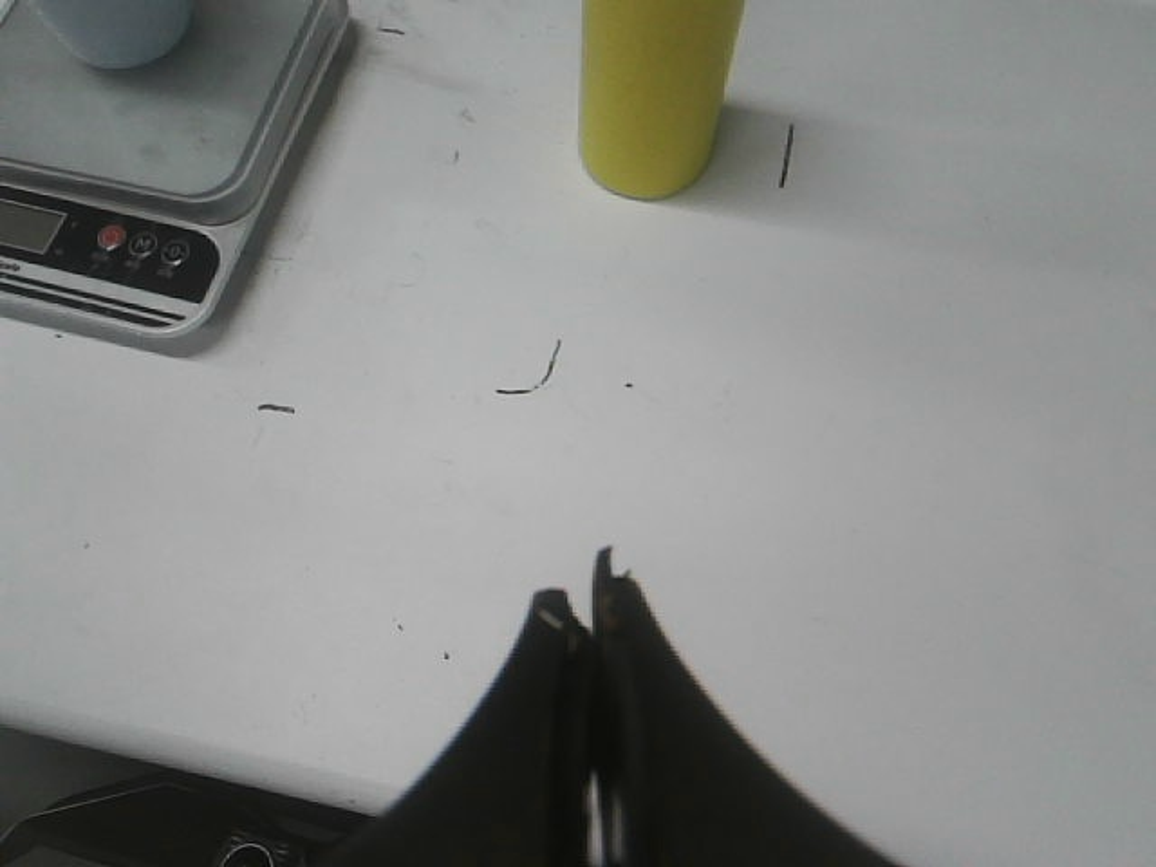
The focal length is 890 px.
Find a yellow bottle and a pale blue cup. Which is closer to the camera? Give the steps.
Yellow bottle: pixel (656, 55), depth ≈ 32.5 cm
Pale blue cup: pixel (114, 35), depth ≈ 37.1 cm
Comparison: 32.5 < 37.1
Answer: yellow bottle
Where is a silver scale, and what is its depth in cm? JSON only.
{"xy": [138, 172], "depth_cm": 37.6}
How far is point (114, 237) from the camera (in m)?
0.380
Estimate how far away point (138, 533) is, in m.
0.350
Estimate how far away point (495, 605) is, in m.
0.341
